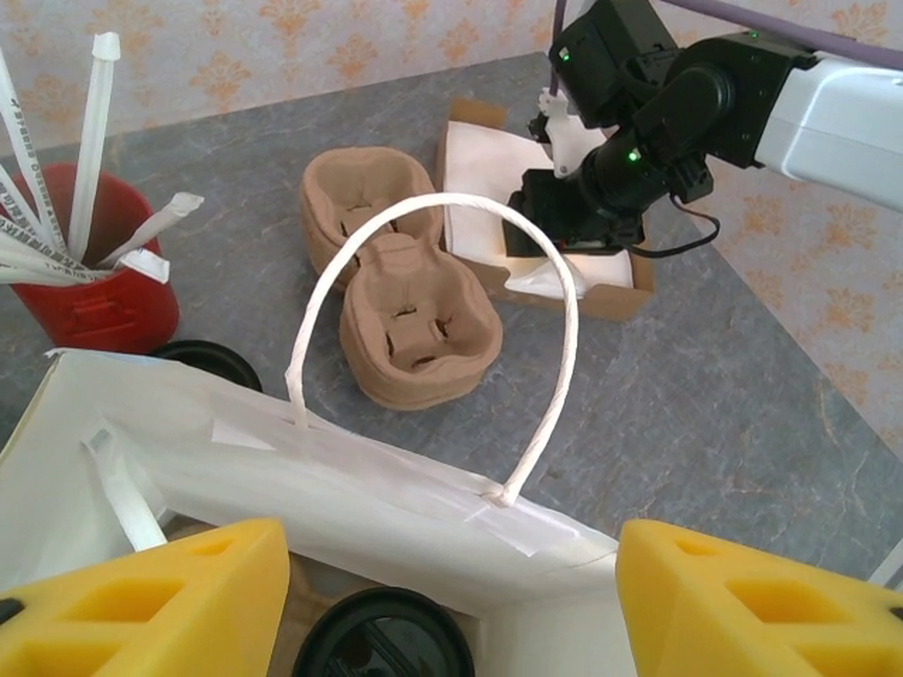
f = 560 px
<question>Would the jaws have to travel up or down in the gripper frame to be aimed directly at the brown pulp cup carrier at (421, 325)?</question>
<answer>Down.</answer>
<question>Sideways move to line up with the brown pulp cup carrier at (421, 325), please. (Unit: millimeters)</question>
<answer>25 mm to the left.</answer>
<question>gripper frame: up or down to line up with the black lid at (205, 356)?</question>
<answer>Down.</answer>
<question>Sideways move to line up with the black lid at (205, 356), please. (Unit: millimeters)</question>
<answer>171 mm to the left.</answer>
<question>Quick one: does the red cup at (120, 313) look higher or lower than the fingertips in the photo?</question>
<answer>Higher.</answer>
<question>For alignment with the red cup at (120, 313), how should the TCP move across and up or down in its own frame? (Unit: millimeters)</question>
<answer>215 mm to the left, 68 mm down.</answer>
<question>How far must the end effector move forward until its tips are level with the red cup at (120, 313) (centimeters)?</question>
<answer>25.6 cm.</answer>
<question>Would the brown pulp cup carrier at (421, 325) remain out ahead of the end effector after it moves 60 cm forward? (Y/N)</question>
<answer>N.</answer>
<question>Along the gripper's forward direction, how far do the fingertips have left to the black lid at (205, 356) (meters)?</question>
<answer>0.267 m.</answer>
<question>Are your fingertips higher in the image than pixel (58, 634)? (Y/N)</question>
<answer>Y.</answer>
